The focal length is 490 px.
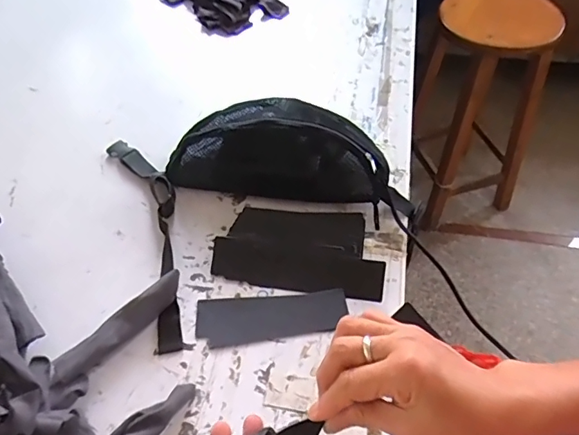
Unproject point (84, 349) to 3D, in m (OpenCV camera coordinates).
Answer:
(-0.205, 0.132, 0.492)

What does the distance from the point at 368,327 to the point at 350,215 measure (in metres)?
0.25

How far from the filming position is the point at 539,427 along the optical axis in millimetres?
315

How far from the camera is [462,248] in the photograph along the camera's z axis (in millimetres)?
1500

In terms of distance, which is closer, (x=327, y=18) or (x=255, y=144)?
(x=255, y=144)

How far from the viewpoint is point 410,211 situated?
2.007ft

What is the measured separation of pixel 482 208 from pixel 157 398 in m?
1.36

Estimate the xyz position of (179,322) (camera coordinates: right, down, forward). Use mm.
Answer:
(-118, 112, 528)

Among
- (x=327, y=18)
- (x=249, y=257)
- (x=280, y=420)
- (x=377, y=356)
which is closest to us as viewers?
(x=377, y=356)

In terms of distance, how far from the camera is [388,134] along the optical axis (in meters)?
0.70

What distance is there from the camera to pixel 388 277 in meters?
0.56

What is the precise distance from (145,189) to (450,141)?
2.941ft

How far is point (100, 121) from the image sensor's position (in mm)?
755

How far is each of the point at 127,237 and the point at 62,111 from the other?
0.31 meters

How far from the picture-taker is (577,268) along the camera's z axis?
145.9 centimetres

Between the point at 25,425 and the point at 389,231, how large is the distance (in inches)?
16.45

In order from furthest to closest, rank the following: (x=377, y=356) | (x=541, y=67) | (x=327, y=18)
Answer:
(x=541, y=67), (x=327, y=18), (x=377, y=356)

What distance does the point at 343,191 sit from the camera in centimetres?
61.1

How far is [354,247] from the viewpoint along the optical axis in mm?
552

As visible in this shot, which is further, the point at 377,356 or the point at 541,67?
the point at 541,67

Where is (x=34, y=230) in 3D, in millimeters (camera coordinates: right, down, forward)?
(-322, 17, 621)

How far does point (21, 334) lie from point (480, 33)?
1258mm
